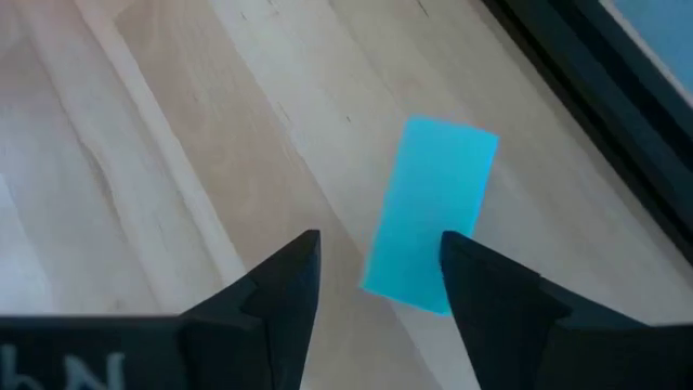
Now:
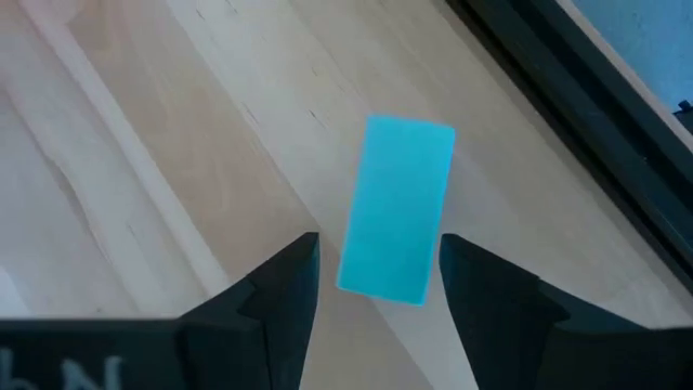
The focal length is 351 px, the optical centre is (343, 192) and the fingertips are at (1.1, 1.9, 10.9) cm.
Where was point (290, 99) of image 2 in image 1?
[326, 101]
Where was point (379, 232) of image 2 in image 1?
[409, 236]
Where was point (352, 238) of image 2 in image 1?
[378, 240]
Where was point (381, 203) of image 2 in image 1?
[414, 207]
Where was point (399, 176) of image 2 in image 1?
[434, 180]
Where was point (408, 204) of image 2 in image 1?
[442, 210]
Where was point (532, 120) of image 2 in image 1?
[572, 131]
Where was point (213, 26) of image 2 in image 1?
[255, 28]
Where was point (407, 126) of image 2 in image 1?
[447, 131]
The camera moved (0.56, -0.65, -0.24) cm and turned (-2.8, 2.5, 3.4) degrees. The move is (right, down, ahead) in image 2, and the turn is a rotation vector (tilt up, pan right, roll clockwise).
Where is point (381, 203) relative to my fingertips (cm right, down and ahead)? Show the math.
Match in image 1: (414, 207)
Lens distortion: small
With the camera's turn undone = (414, 207) rotated by (2.8, -2.5, -3.4) degrees = (398, 186)
Disparity in x = 398 - 381 = 17 px
Pixels from centre = 398 - 343 = 55 px
Depth = (focal length × move right - pixels from centre × move ahead) / disparity = (351 × 0.56 - 55 × (-0.24)) / 17 = (196.56 - (-13.2)) / 17 = 209.76 / 17 = 12.3 cm
Right of the camera = (x - centre x) × depth / focal length = (381 - 343) × 12.3 / 351 = 1.3 cm
Down from the camera = (y - centre y) × depth / focal length = (203 - 192) × 12.3 / 351 = 0.4 cm
Offset = (right, down, depth) - fingertips = (1.3, 0.4, 12.3) - (1.1, 1.9, 10.9) = (0.2, -1.5, 1.4) cm
Would closing now pinch that exact spot? no
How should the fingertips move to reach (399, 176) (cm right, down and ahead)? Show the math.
Match in image 1: (434, 180)
Lens distortion: small
With the camera's turn undone = (434, 180) rotated by (2.8, -2.5, -3.4) degrees = (417, 158)
Disparity in x = 417 - 399 = 18 px
Pixels from centre = 417 - 343 = 74 px
Depth = (focal length × move right - pixels from centre × move ahead) / disparity = (351 × 0.56 - 74 × (-0.24)) / 18 = (196.56 - (-17.76)) / 18 = 214.32 / 18 = 11.9 cm
Right of the camera = (x - centre x) × depth / focal length = (399 - 343) × 11.9 / 351 = 1.9 cm
Down from the camera = (y - centre y) × depth / focal length = (176 - 192) × 11.9 / 351 = -0.5 cm
Offset = (right, down, depth) - fingertips = (1.9, -0.5, 11.9) - (1.1, 1.9, 10.9) = (0.8, -2.4, 1.0) cm
Would closing now pinch that exact spot? no
